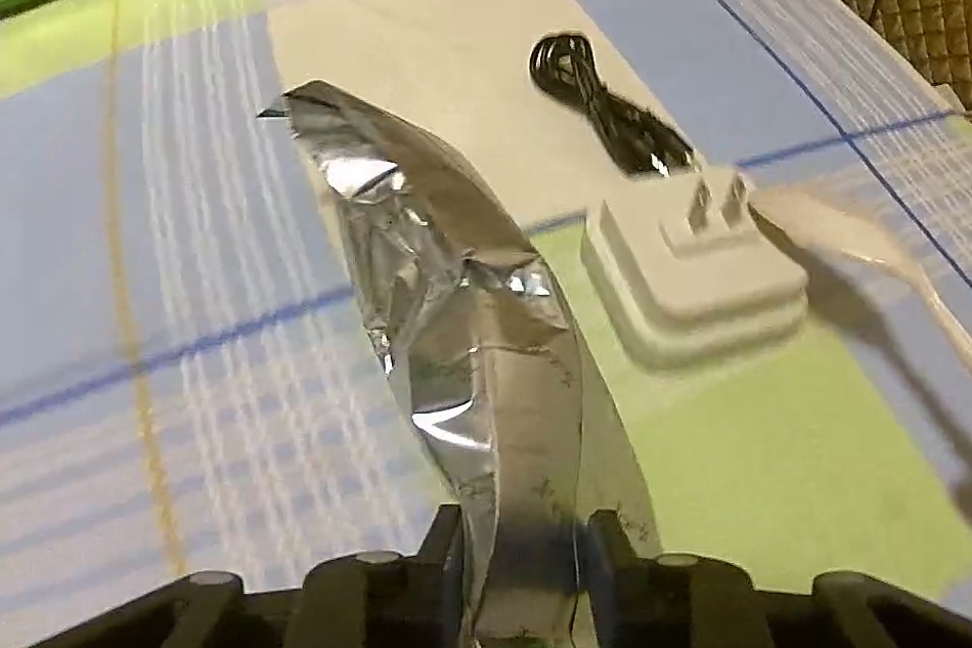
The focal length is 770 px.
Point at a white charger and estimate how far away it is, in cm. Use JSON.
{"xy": [691, 284], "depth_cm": 22.2}
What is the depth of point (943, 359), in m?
0.248
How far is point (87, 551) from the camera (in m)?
0.184
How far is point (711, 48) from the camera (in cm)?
32.8
